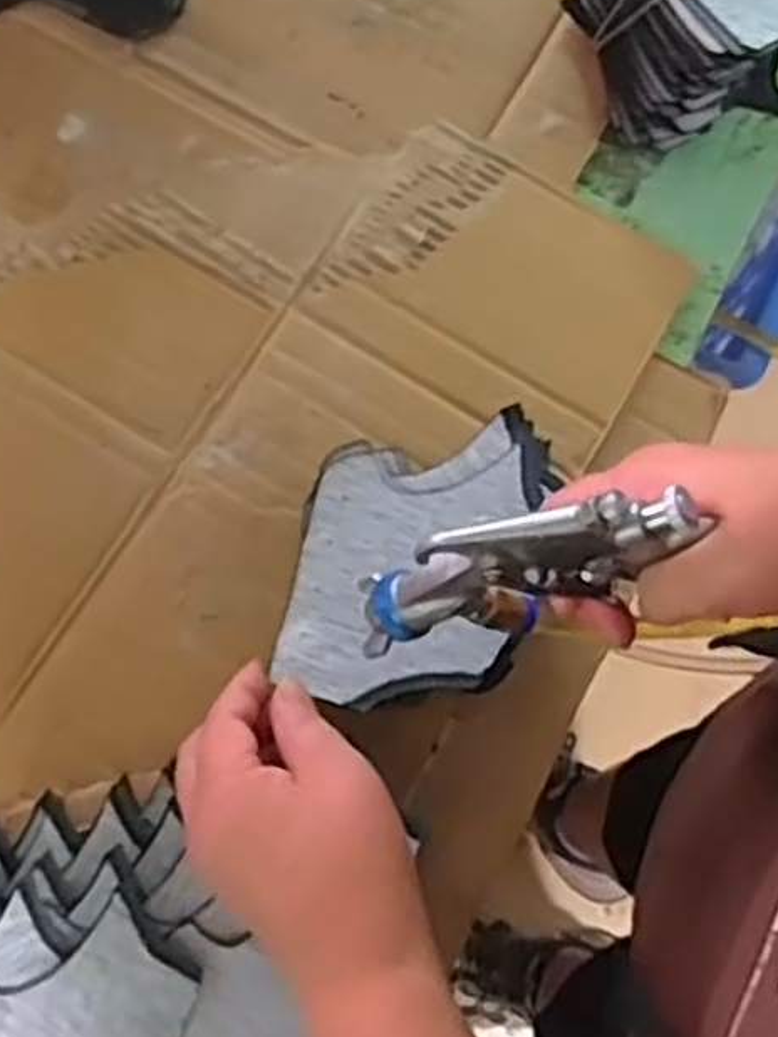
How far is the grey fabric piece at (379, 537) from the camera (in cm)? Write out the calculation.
Edge pixels: (361, 442), (361, 713)
Real span ≈ 11.9 cm
Span in pixels = 713 - 442 = 271 px
Focal length ≈ 1110 px
Depth = focal length · real span / span in pixels = 1110 · 11.9 / 271 = 48.7 cm
